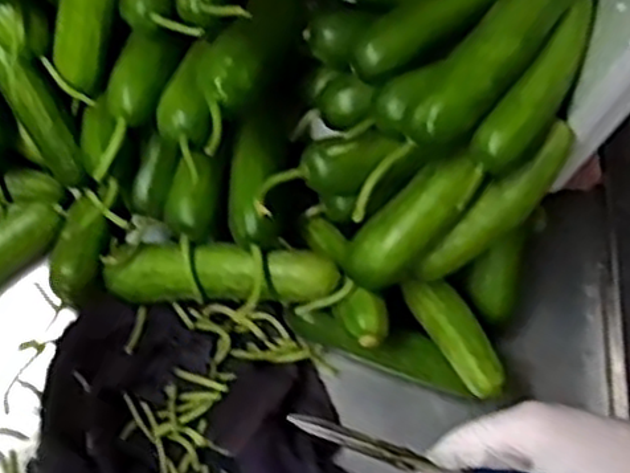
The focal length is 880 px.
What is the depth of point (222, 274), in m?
0.489
